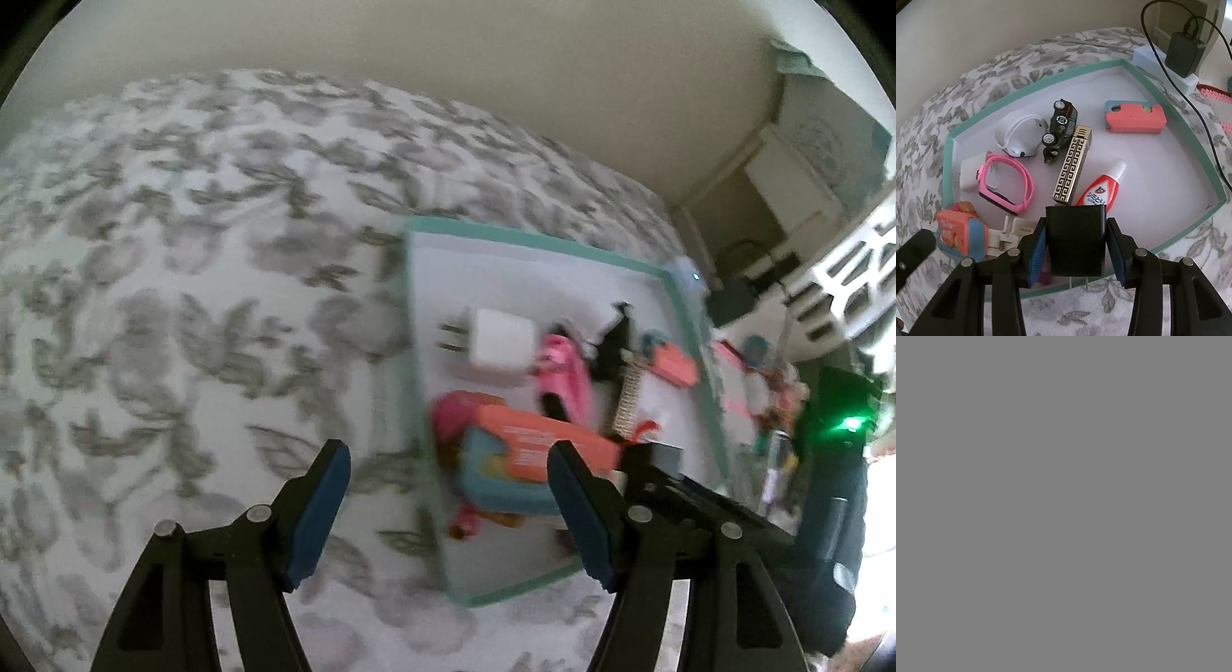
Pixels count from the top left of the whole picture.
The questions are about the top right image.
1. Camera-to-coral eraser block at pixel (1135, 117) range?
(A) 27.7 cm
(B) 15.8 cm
B
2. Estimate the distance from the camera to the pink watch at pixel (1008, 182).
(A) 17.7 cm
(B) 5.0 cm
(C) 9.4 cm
A
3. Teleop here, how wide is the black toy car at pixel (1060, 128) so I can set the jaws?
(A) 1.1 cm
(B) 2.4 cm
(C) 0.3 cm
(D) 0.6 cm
B
